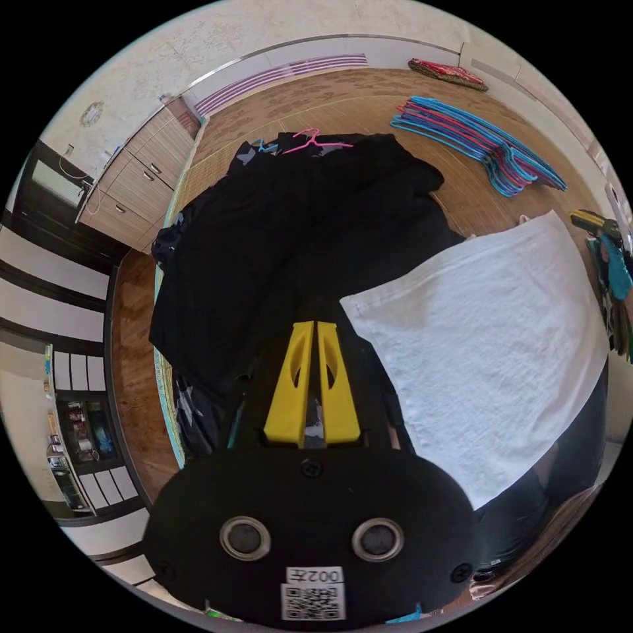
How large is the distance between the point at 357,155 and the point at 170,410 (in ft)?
2.051

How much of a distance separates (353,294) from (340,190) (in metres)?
0.168

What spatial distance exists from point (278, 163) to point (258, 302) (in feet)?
1.008

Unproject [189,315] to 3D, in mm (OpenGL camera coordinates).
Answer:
(-247, 12, -304)

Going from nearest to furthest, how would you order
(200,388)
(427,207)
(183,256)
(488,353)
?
(488,353)
(427,207)
(200,388)
(183,256)

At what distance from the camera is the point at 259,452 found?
0.162 ft

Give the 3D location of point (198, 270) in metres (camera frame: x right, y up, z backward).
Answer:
(-0.238, 0.101, -0.313)

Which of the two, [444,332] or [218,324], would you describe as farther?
[218,324]

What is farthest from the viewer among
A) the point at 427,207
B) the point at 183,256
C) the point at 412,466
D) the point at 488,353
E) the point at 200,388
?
the point at 183,256

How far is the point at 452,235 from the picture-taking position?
0.743 ft

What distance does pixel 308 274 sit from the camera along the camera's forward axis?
255 mm

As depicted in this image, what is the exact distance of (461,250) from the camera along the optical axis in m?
0.203

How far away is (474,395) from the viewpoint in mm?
177

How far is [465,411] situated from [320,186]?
39.1 cm

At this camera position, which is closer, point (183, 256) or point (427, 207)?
point (427, 207)

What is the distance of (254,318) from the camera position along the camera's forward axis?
0.262m

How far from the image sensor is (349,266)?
24.9 cm

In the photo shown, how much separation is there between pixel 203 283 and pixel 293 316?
0.200 meters

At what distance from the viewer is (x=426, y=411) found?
190 mm

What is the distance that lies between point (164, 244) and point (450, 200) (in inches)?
25.45

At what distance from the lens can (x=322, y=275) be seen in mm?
253

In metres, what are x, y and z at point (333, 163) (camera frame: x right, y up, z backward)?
(0.024, 0.292, -0.272)

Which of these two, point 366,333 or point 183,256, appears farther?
point 183,256
